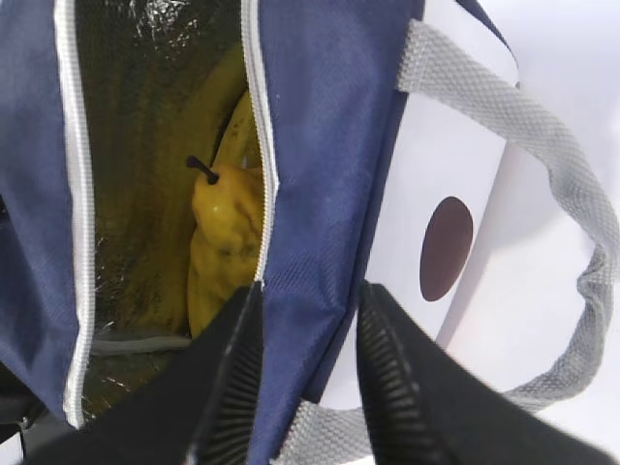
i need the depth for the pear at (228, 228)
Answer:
Close to 21.2 centimeters.
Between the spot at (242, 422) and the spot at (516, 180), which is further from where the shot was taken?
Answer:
Looks like the spot at (516, 180).
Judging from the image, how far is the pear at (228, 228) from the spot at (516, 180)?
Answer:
17.0 centimeters or so.
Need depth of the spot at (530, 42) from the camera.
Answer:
28.5 centimeters, roughly.
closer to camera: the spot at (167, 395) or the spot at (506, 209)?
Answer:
That's the spot at (167, 395).
